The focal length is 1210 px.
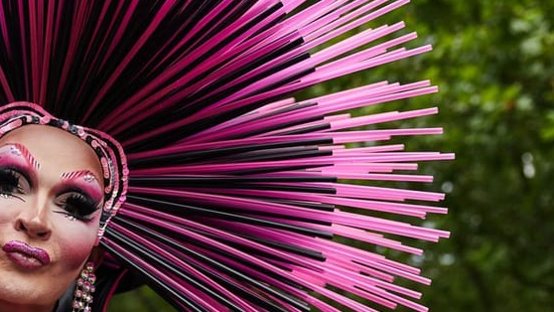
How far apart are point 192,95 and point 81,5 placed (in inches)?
11.1

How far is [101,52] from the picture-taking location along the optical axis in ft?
7.32

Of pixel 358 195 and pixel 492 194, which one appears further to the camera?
pixel 492 194

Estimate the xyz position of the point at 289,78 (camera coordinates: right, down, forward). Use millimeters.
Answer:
(23, -149, 2380)

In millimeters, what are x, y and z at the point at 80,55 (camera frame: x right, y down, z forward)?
(-364, -188, 2233)

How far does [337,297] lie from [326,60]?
0.48 metres

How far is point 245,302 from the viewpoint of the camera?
2383 mm

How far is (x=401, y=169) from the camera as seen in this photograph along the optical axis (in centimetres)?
258

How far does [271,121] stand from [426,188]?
28.7ft

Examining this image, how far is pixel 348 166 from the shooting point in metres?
2.48

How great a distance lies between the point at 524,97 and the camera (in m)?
9.56

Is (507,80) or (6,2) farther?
(507,80)

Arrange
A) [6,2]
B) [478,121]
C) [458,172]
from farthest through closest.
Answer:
[458,172]
[478,121]
[6,2]

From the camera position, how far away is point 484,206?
1250 centimetres

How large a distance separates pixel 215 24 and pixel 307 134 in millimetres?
310

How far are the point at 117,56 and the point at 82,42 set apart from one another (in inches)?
2.8

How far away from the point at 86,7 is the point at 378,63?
637 millimetres

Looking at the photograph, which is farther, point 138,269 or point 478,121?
point 478,121

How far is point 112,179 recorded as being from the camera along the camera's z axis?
2.29 m

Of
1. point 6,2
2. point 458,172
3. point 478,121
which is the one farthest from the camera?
point 458,172

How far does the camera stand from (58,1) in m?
2.19

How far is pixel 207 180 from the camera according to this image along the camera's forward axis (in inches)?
93.1

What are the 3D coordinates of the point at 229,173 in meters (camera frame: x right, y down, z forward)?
(-0.09, 0.03, 2.38)
